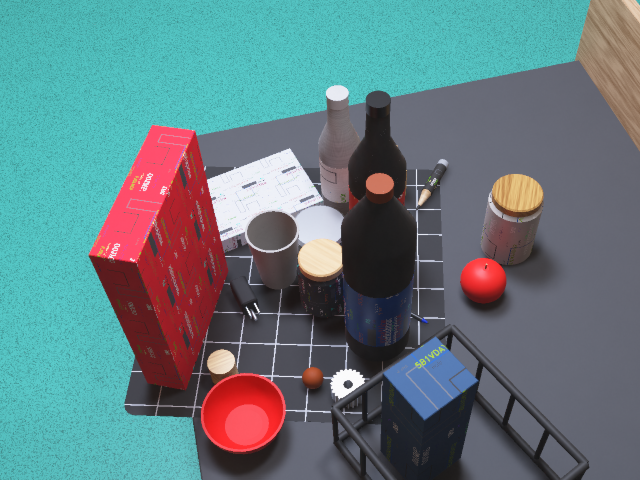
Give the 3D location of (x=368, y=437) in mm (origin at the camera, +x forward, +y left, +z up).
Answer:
(1020, -61, -250)

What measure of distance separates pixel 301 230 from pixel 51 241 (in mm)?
1151

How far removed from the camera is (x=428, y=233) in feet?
3.98

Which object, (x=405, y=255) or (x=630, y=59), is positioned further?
(x=630, y=59)

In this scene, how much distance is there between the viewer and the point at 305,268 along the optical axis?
3.467ft

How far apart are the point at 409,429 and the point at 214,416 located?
28.2 centimetres

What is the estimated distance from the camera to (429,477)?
966 millimetres

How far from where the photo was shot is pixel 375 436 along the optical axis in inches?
40.16

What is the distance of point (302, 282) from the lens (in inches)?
42.45

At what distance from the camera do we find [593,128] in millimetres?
1329

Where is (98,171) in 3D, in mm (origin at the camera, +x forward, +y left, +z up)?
(2259, 620, 192)

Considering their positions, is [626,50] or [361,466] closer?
[361,466]

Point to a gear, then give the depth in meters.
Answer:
(345,383), 1.049 meters

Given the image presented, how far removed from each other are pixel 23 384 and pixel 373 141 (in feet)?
4.04

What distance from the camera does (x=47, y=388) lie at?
1.85 meters

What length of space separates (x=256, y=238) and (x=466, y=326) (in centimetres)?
31.6

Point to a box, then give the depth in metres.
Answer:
(426,411), 0.817 metres

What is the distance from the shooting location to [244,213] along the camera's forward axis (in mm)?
1213

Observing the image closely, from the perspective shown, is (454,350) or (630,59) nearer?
(454,350)
